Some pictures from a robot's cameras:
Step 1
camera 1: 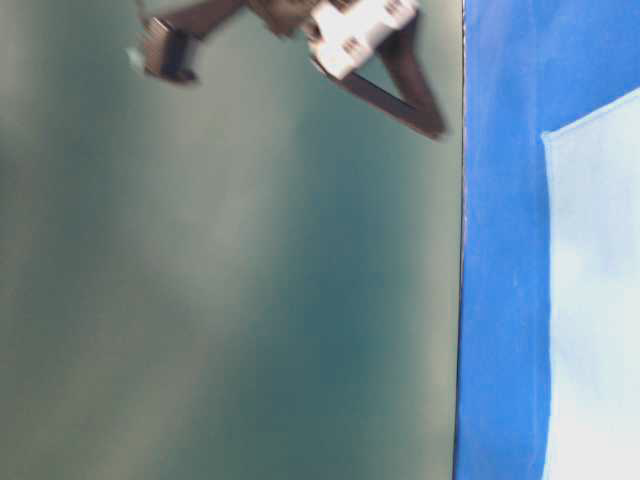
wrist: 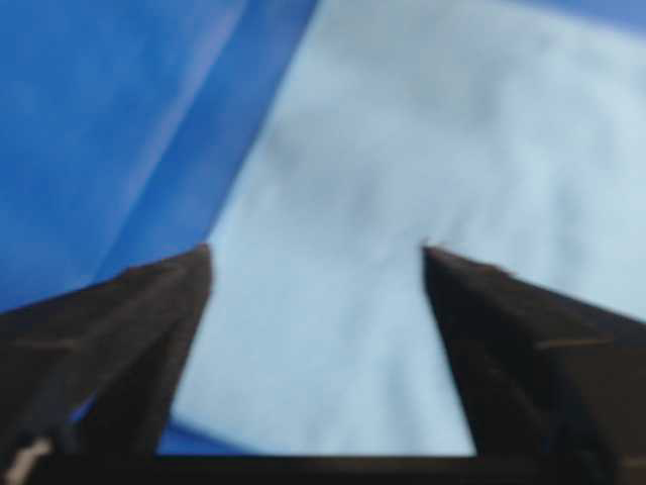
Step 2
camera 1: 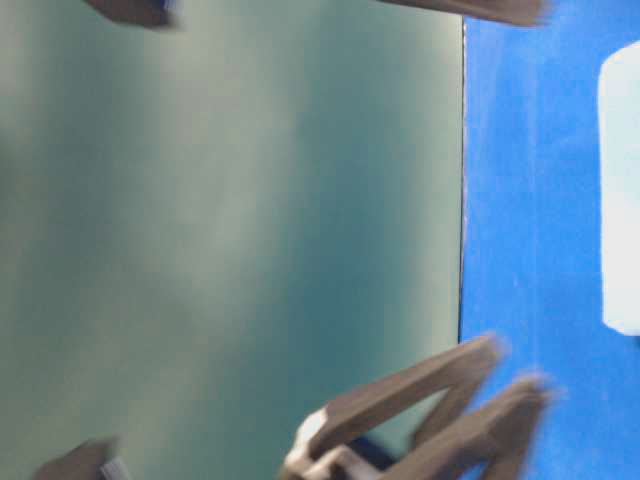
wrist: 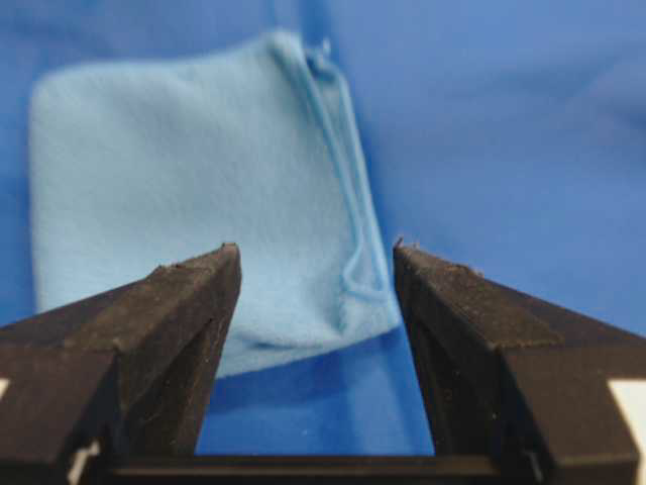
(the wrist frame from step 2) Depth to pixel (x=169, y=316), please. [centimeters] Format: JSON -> {"value_cm": 11.0}
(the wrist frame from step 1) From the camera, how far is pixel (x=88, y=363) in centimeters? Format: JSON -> {"value_cm": 9.7}
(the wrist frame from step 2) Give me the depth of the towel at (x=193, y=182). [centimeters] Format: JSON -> {"value_cm": 28.3}
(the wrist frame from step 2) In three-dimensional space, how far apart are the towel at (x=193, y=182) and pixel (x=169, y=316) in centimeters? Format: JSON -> {"value_cm": 17.9}
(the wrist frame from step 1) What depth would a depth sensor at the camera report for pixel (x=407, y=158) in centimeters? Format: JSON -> {"value_cm": 33.2}
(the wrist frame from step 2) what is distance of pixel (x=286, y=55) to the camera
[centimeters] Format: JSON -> {"value_cm": 30.3}
